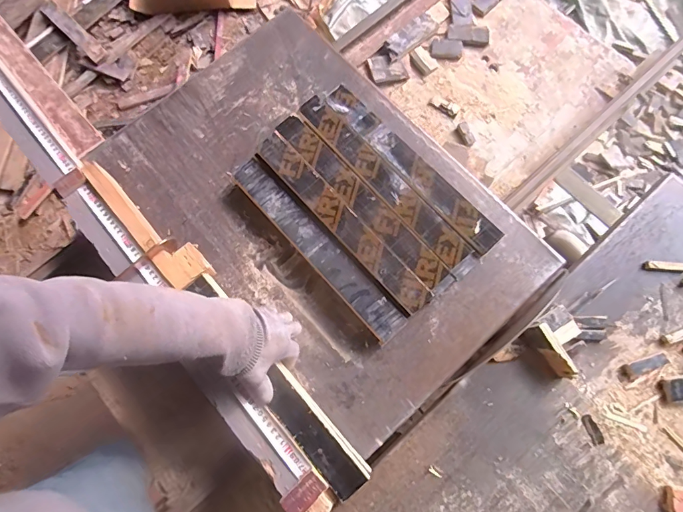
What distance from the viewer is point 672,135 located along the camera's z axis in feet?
5.134

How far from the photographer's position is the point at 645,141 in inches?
60.72

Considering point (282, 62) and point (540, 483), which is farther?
point (282, 62)

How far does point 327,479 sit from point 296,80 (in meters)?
0.676

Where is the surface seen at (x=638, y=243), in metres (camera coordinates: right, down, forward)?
(0.492, -0.022, 0.717)

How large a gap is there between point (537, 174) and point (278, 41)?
1.863 ft

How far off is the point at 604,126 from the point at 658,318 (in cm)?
37.8

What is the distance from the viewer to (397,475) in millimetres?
627

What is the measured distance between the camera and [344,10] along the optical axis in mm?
1606

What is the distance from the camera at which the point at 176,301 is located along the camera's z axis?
438 millimetres

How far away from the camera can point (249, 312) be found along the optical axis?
0.532 metres

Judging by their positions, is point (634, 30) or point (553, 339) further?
point (634, 30)

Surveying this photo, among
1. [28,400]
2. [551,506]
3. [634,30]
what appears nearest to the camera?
[28,400]

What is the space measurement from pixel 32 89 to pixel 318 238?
2.153ft

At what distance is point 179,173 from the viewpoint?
0.734 m

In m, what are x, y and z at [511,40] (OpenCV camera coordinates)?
(0.364, -0.466, 0.908)

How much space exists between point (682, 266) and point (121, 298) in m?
0.820

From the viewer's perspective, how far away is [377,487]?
0.622 m

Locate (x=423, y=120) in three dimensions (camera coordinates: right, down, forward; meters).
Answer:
(0.167, -0.280, 0.859)

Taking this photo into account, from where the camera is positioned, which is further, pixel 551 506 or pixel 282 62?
pixel 282 62

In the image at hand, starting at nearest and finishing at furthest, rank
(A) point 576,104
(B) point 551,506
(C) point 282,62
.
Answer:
(B) point 551,506 < (C) point 282,62 < (A) point 576,104

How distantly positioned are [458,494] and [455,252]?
358 mm

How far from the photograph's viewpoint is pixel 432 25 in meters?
0.899
